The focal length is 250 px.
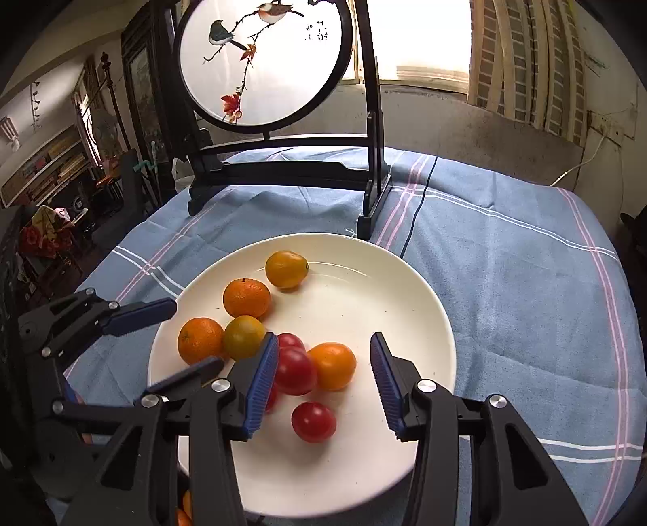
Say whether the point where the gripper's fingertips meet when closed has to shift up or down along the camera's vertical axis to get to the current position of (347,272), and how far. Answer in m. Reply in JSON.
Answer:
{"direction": "up", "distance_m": 0.039}

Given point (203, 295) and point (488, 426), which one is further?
point (203, 295)

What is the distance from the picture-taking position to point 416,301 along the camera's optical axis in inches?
7.90

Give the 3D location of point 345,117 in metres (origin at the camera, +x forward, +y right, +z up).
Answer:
(0.894, 0.086, 0.663)

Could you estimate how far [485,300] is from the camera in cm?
21.7

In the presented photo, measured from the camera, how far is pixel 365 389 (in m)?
0.173

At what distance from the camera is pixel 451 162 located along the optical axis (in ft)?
1.419

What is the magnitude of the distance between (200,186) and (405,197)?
38.5cm

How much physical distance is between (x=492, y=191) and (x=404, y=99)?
2.104 feet

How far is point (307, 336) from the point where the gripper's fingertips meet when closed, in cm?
8.8

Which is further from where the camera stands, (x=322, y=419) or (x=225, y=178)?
(x=225, y=178)

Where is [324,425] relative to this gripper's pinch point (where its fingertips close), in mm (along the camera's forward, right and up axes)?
(9, -2, -58)

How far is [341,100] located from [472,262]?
3.053 feet

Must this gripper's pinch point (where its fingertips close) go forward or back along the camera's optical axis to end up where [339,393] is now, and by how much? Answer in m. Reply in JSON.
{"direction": "forward", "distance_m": 0.045}

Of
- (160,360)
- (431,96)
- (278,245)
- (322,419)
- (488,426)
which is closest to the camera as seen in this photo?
(488,426)

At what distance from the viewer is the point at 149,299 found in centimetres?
27.2

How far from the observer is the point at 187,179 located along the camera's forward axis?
104.5 cm

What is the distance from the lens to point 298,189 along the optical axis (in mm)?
417

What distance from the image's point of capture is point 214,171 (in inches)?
16.91

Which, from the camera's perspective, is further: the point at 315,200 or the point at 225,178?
the point at 225,178

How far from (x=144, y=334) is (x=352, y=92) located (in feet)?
3.398

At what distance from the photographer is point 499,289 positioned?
0.223 meters

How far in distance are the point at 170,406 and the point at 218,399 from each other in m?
0.024

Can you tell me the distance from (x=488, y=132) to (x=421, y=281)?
87.3 cm

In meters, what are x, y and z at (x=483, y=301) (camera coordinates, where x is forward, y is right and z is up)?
(0.217, 0.162, -0.027)

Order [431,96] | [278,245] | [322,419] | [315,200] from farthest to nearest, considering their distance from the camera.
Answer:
1. [431,96]
2. [315,200]
3. [278,245]
4. [322,419]

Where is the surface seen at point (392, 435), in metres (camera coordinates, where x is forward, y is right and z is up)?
(0.140, 0.046, -0.109)
